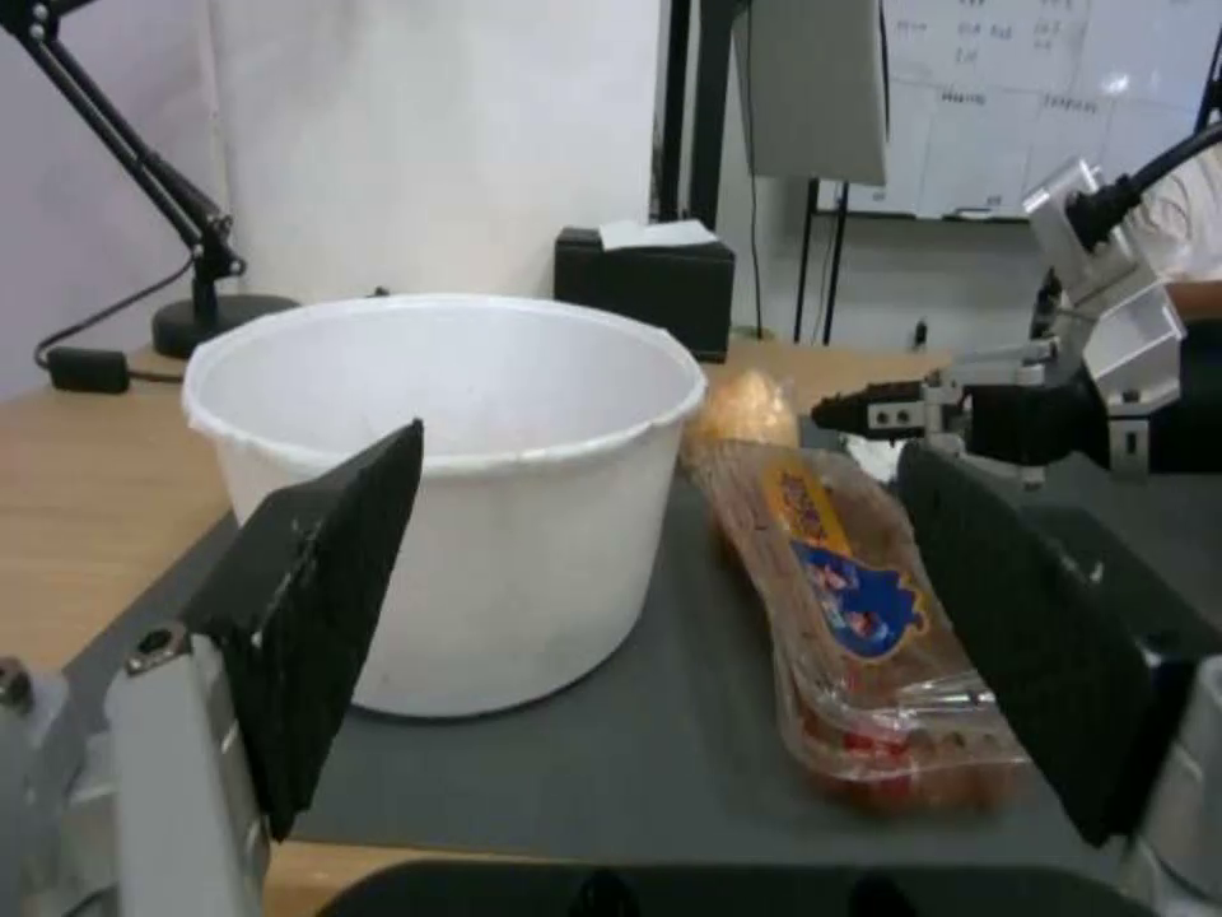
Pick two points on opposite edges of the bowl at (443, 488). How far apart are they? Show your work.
Physical span ≈ 21.6 cm
Endpoints: (443, 294), (443, 717)
Span in pixels = 717 - 294 = 423 px
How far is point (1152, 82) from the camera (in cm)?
265.0
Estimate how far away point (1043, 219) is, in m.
0.274
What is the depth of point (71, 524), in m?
0.364
